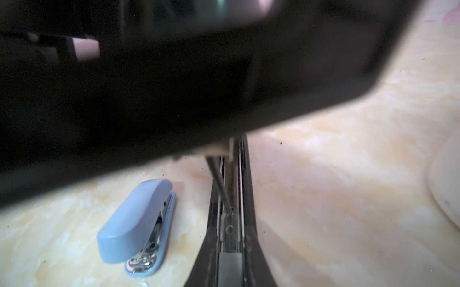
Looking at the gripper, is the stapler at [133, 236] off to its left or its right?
left
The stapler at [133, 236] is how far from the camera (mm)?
94
